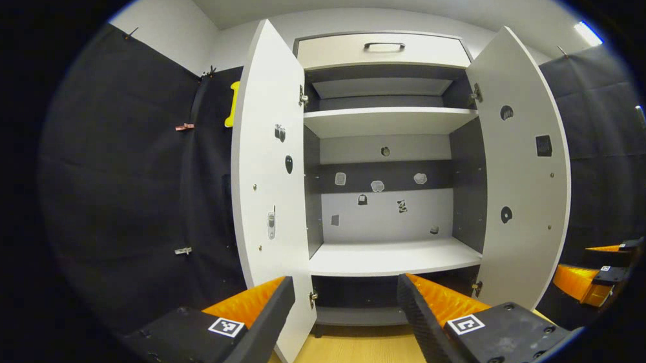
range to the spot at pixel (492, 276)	32 centimetres
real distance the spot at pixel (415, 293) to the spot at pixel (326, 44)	67 centimetres
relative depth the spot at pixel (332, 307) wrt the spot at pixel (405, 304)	45 centimetres
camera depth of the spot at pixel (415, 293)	10 centimetres
